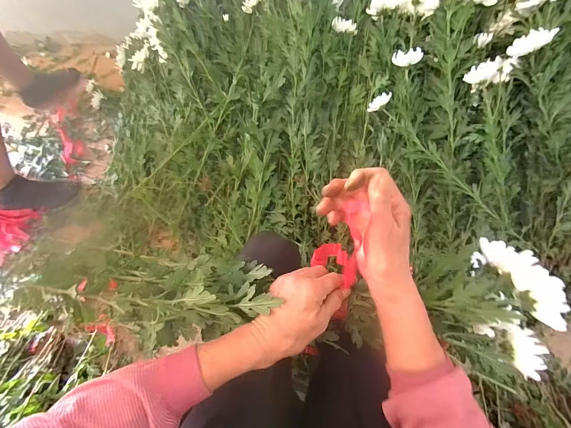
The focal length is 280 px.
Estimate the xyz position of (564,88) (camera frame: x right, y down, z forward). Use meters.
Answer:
(0.567, -0.254, 0.552)

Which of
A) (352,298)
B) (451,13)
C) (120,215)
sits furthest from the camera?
(120,215)

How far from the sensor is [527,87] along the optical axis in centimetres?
58.5

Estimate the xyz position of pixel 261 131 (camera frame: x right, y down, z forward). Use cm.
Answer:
(-6.2, -21.6, 72.8)

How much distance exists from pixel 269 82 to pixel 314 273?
0.55m

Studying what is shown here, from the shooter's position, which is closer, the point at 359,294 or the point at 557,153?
the point at 359,294

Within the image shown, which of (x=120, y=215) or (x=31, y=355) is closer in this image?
(x=31, y=355)

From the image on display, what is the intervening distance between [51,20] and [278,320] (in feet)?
5.86

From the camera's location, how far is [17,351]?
707mm

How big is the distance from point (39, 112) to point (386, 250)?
4.692ft

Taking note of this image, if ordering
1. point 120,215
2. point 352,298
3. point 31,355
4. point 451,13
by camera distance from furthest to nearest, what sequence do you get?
point 120,215 > point 31,355 > point 451,13 > point 352,298

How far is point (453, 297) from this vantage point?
30.7 centimetres

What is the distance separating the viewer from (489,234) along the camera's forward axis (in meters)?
0.68

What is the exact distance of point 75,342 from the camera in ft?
2.48

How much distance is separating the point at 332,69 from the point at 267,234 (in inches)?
19.72

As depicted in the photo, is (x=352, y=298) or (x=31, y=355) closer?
(x=352, y=298)

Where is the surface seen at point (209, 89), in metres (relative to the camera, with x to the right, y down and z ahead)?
(-0.211, -0.345, 0.784)

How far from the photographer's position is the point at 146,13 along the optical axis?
0.80 metres

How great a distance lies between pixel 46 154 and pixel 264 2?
3.061 feet

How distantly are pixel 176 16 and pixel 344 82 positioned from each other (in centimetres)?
48.6

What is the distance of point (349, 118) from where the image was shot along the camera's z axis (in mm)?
734

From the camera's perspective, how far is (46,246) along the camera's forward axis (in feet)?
3.01

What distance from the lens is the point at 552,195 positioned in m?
0.65
